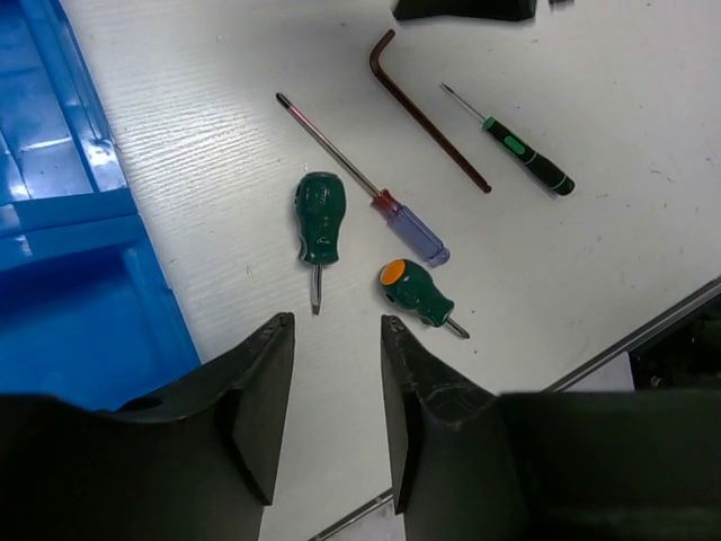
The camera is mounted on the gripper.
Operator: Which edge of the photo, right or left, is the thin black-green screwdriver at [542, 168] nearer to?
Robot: right
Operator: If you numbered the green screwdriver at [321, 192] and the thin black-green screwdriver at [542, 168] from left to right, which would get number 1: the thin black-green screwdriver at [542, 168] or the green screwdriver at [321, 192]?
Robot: the green screwdriver
